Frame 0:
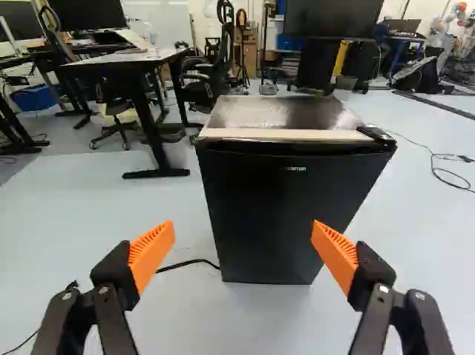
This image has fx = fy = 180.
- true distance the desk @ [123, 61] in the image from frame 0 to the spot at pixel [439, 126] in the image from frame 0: 4.02 metres.
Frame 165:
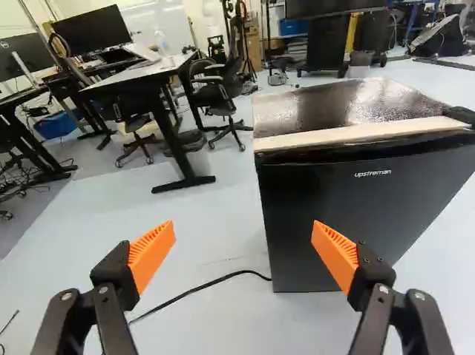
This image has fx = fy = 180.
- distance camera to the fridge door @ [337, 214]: 0.45 metres.
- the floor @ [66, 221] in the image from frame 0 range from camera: 1.21 metres.
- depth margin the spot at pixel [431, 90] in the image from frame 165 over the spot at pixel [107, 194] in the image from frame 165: 0.74 metres.
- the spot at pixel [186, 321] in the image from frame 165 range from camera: 0.84 metres.
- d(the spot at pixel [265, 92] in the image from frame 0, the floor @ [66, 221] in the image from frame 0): 3.55 metres.
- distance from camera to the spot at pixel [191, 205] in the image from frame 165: 1.42 metres.
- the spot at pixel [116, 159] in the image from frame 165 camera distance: 2.02 metres.
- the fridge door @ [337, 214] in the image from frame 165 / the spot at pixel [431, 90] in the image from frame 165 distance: 3.42 metres.
